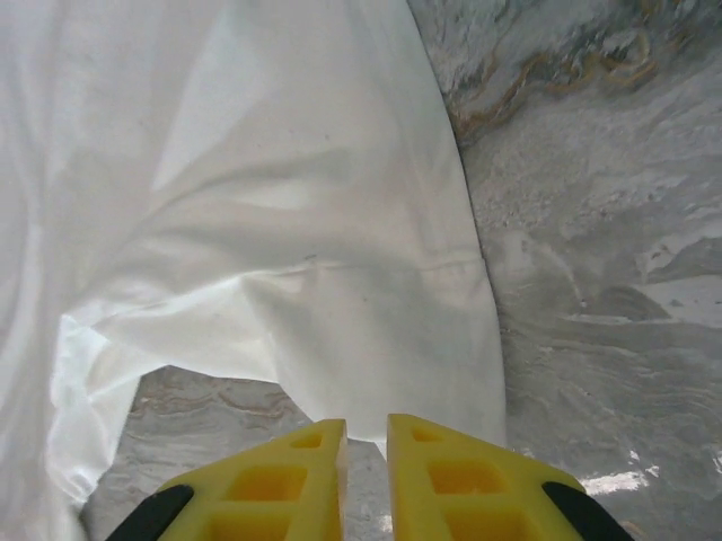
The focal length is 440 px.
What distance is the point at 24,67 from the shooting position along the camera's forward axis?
1.193 ft

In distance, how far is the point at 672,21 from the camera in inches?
6.43

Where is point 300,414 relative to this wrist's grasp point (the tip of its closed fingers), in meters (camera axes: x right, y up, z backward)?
(-0.037, -0.048, -0.163)

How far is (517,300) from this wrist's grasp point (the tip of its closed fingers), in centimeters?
12.5

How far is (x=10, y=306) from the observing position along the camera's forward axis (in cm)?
39.8

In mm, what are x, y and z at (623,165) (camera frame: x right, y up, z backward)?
(104, 42, -174)

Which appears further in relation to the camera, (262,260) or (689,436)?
(262,260)

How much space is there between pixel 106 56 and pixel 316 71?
0.18m

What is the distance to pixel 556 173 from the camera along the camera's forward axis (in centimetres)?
18.5

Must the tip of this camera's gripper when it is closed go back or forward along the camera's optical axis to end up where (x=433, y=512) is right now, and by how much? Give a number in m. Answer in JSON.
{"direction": "back", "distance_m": 0.036}

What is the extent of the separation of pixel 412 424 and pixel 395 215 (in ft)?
0.48

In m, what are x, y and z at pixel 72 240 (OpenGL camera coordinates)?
(-0.230, 0.024, -0.346)

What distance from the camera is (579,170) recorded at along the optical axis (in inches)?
7.14

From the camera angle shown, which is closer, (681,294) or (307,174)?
(681,294)

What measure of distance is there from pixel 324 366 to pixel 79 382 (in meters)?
0.21

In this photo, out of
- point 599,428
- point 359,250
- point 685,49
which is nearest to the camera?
point 685,49

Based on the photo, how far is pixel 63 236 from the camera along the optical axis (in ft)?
1.15

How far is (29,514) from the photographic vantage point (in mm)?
409

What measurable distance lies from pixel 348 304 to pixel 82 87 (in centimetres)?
27.6

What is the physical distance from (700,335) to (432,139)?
0.14m

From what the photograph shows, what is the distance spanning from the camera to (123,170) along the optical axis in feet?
1.03

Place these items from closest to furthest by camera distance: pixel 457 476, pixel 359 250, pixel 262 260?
pixel 457 476
pixel 359 250
pixel 262 260

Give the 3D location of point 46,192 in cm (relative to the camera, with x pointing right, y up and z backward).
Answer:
(-26.1, 6.5, -36.0)

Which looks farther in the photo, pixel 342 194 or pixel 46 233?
pixel 46 233

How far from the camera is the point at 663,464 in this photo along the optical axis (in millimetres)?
174

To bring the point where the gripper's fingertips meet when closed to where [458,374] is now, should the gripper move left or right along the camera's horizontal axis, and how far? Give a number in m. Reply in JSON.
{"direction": "right", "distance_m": 0.044}

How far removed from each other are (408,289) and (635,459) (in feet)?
0.39
